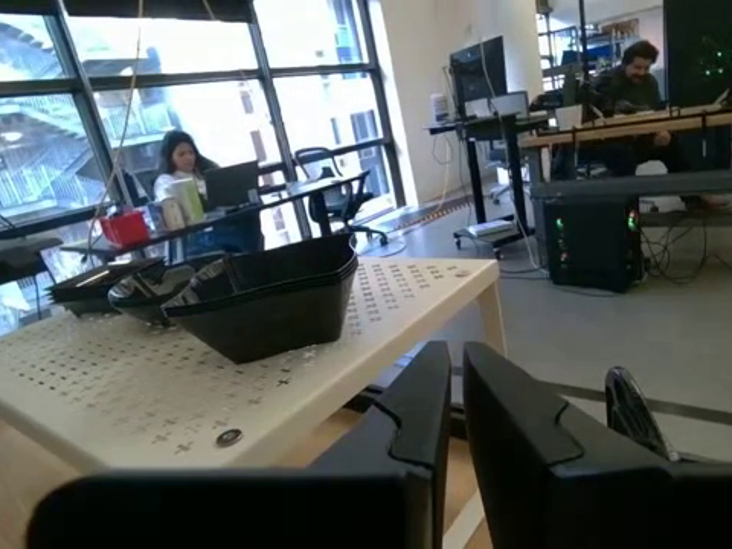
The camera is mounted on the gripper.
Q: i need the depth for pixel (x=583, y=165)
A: 3.06m
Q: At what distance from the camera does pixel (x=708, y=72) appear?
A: 3.75m
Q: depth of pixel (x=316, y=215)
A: 3.57m
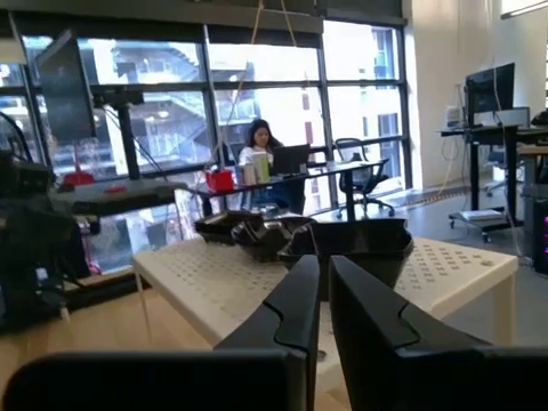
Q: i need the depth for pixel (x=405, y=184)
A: 4.93m
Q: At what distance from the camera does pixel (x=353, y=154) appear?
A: 4.30m
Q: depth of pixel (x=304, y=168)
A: 3.08m
